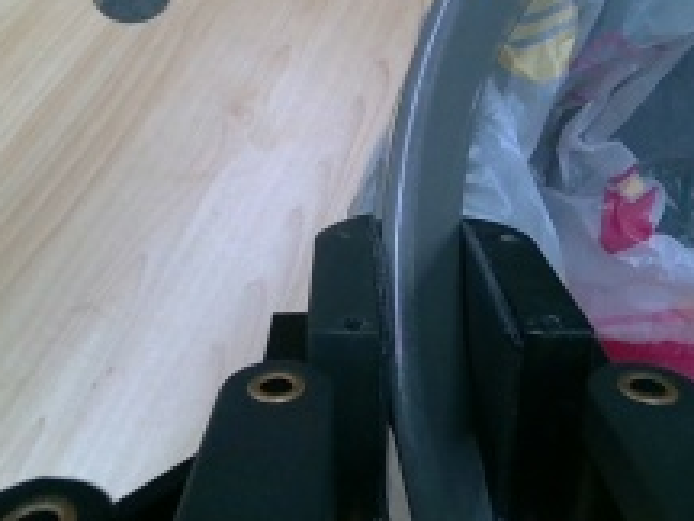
Input: I'd like the distance from the camera to the spot at (x=81, y=8).
Output: ~0.435 m
Input: The spot at (x=149, y=252) or the spot at (x=531, y=62), farther from camera?
Output: the spot at (x=149, y=252)
Input: distance the spot at (x=197, y=365) and the spot at (x=422, y=107)
Output: ~0.303 m
Input: Of the two, the spot at (x=596, y=406) and the spot at (x=390, y=1), which is closest to the camera?
Output: the spot at (x=596, y=406)
Input: Find the distance between the spot at (x=197, y=365) and the camera.
Output: ~0.374 m
